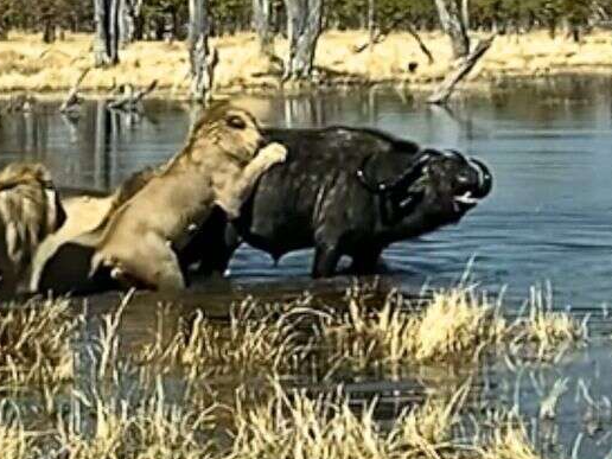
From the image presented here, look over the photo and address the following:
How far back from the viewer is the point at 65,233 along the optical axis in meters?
15.5

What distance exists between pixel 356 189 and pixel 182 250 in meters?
1.91

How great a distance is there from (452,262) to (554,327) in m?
4.61

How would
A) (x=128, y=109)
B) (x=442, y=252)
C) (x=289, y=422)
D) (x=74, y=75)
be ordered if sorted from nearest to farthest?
1. (x=289, y=422)
2. (x=442, y=252)
3. (x=128, y=109)
4. (x=74, y=75)

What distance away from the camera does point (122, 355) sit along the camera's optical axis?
40.5 ft

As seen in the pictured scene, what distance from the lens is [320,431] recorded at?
888 cm

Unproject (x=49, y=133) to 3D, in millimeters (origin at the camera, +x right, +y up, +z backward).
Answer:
(-4834, 1810, -37517)

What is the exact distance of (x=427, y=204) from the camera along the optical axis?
663 inches

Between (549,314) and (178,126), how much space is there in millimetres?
26414

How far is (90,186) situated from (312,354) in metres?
12.9

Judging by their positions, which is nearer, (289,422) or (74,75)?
(289,422)

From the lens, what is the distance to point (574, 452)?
30.4 ft

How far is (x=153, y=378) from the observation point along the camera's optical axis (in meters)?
11.5

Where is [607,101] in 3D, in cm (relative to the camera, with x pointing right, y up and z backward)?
(689, 294, -4646)

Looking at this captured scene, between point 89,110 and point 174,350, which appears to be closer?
point 174,350

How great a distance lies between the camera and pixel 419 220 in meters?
16.9

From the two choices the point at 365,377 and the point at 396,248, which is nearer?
the point at 365,377

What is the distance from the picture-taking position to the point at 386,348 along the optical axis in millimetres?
12346

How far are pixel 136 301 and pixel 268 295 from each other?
116 cm

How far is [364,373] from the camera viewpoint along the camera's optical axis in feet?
38.4

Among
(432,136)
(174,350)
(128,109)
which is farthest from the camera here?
(128,109)

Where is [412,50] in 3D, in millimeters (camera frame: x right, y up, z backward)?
(3910, 6616, -74365)

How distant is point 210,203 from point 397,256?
2.76m
